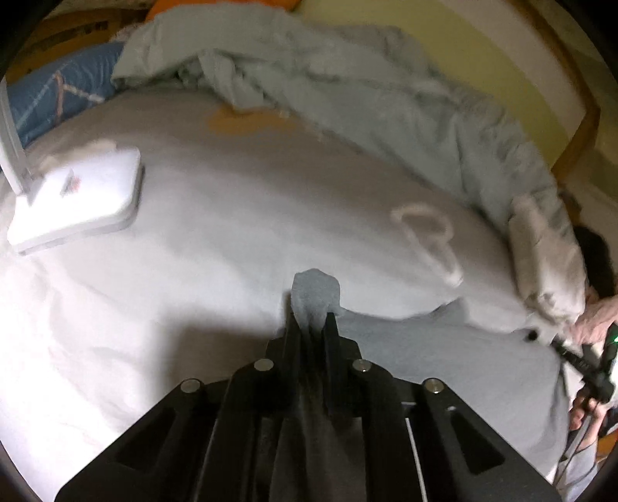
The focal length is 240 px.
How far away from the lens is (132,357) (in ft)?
0.29

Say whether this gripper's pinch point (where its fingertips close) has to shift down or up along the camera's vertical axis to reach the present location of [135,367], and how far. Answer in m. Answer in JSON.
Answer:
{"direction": "down", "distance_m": 0.021}

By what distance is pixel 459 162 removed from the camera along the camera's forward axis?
1.160 feet

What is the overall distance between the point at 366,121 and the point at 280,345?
1.293 feet

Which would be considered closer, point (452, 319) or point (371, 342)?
point (371, 342)

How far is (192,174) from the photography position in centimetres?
18.0

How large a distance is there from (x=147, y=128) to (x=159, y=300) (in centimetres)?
22.9

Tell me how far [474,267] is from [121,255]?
1.257 ft

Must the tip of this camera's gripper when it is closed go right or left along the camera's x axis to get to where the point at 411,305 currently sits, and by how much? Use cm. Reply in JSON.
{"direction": "right", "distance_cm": 8.6}

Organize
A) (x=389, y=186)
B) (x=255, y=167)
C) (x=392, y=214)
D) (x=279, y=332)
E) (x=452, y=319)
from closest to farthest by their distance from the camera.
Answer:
(x=279, y=332)
(x=452, y=319)
(x=255, y=167)
(x=392, y=214)
(x=389, y=186)

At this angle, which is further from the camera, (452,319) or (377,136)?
(377,136)

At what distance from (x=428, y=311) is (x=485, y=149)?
41.0 cm

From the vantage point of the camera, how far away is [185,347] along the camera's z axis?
0.10 meters

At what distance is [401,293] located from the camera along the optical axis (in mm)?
188

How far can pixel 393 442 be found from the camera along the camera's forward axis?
0.150 ft

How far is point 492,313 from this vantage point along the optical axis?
8.77 inches

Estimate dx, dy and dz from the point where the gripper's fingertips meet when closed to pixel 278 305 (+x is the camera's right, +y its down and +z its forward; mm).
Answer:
(-18, -7, 10)

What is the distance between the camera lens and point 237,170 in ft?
0.68

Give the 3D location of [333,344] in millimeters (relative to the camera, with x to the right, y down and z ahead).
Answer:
(11, 37, 97)

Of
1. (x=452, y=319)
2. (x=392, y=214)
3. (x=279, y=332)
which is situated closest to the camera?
(x=279, y=332)

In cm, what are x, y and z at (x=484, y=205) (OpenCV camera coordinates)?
(35.5, -10.7, 37.4)

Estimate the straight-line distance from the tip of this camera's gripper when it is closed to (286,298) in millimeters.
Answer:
22

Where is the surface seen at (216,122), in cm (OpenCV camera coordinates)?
(-11.9, -17.6, 25.5)

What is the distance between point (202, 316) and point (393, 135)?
401 mm

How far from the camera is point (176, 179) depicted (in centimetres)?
17.0

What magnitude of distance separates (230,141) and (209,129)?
3.9cm

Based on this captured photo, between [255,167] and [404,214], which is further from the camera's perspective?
[404,214]
